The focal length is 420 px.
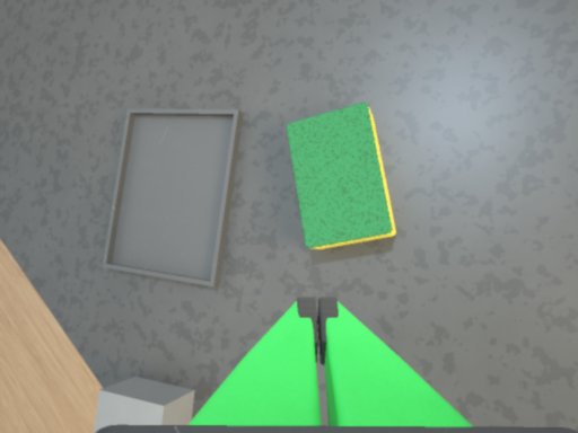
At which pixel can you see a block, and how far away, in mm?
[143,404], 348 mm

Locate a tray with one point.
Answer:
[174,193]

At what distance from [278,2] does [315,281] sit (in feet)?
0.878

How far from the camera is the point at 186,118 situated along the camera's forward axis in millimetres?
418

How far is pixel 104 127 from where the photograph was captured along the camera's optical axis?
1.499ft

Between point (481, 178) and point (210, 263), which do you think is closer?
point (481, 178)

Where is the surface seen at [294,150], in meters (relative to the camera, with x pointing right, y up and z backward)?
(0.004, 0.054, -0.344)

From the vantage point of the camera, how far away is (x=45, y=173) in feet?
1.570

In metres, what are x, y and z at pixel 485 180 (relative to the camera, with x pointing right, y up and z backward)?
(0.152, 0.028, -0.323)

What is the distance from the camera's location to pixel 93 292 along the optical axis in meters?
0.437

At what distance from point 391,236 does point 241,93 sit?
0.199 metres

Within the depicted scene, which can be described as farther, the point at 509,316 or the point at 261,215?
the point at 261,215

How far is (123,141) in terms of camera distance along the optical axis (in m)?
0.432

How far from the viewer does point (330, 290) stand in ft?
1.161

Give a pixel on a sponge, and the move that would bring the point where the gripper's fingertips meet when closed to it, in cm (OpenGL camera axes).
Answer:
[340, 178], offset (3.1, 6.1, -18.9)

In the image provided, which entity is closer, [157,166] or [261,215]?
[261,215]

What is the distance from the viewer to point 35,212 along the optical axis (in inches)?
18.78

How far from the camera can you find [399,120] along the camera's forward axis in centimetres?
35.0

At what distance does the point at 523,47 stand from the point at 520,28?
16 millimetres

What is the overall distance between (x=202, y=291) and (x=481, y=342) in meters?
0.241
